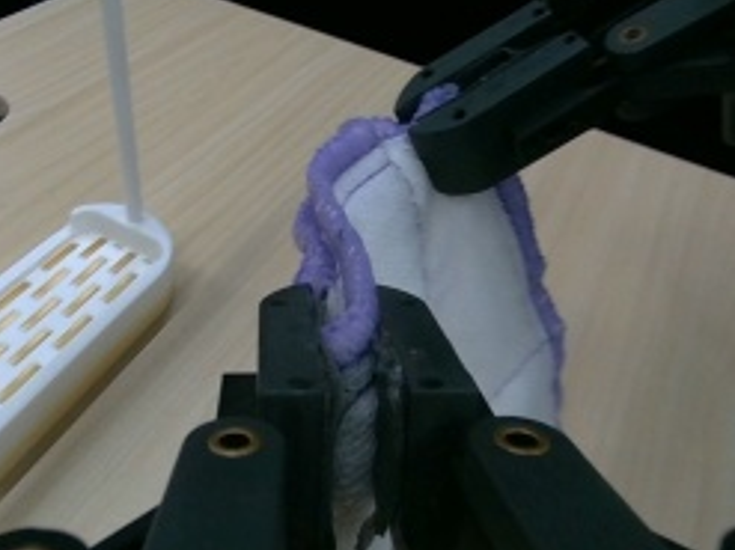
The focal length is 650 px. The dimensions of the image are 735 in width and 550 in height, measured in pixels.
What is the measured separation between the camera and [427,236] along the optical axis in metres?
0.141

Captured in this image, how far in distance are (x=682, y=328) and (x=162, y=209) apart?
27.8 cm

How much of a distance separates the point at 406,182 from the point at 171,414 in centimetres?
16.3

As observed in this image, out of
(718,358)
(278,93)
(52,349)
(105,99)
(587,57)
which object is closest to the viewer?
(587,57)

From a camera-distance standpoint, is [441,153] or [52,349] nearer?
[441,153]

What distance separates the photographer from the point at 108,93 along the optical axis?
0.414 metres

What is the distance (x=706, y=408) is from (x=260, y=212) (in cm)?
23.7

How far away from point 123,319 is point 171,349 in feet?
0.089

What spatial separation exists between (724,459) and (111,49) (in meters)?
0.304

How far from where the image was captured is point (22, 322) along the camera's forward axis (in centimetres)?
25.8

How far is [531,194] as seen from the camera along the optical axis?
1.341 ft

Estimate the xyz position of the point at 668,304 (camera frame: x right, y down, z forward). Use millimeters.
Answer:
(155, 16, 359)

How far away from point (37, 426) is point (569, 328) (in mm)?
248

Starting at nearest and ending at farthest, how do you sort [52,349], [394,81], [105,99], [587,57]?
1. [587,57]
2. [52,349]
3. [105,99]
4. [394,81]

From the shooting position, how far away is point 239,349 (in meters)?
0.285

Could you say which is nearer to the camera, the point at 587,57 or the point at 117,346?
the point at 587,57

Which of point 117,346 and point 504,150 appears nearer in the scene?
point 504,150

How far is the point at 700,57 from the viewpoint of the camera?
0.452ft

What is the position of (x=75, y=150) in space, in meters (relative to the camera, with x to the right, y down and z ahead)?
(-0.173, -0.074, 0.366)

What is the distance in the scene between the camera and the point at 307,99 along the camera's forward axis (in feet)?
1.464

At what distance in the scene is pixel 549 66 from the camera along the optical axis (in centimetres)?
14.0

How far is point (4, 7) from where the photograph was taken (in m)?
1.252

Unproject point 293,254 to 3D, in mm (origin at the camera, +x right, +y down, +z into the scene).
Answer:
(-40, -11, 336)
